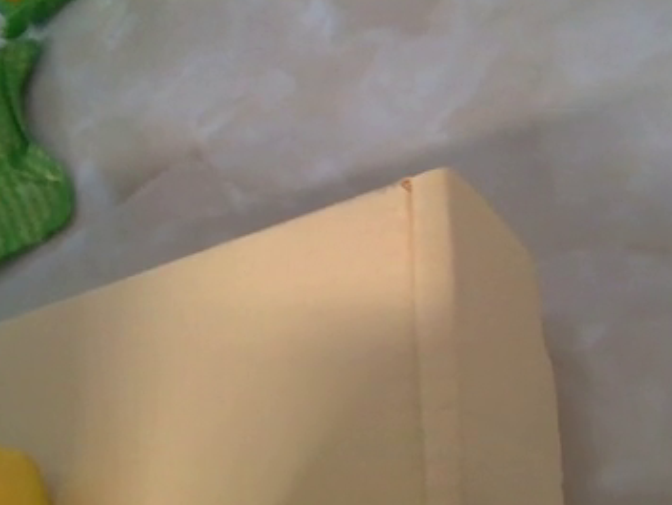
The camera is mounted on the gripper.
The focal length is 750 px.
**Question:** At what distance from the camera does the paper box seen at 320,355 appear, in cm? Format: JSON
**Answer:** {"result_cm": 11.0}

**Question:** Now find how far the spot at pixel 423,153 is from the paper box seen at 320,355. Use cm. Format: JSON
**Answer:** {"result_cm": 8.2}

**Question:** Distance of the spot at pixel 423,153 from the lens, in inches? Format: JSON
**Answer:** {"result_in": 7.0}

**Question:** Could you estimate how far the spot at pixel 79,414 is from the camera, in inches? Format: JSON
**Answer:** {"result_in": 5.2}

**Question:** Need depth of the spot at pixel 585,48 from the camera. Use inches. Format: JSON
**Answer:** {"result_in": 6.7}

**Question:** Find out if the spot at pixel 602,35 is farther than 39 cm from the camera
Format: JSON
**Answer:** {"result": false}

